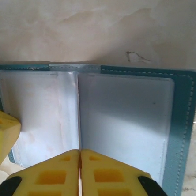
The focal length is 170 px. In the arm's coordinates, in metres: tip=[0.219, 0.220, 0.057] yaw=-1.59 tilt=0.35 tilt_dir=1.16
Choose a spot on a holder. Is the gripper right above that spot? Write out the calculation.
Holder: pixel (183, 112)
Where the gripper would land: (99, 119)
Offset right in the picture ≈ 0.058 m
Offset up in the picture ≈ 0.012 m
Picture right, in the arm's axes = (cos(yaw), sin(yaw)) = (cos(-1.59), sin(-1.59)) = (-0.019, -1.000)
Picture up, in the arm's axes = (-sin(yaw), cos(yaw)) = (1.000, -0.019)
Move = offset right × picture right + offset up × picture up = 0.058 × (-0.019, -1.000) + 0.012 × (1.000, -0.019) = (0.011, -0.058) m
Goal = tip + move = (0.219, 0.220) + (0.011, -0.058) = (0.230, 0.162) m
Length of the move = √(0.011² + (-0.058)²) = 0.059 m
Lined up (within 0.02 m)? 0.059 ≥ 0.02, so no
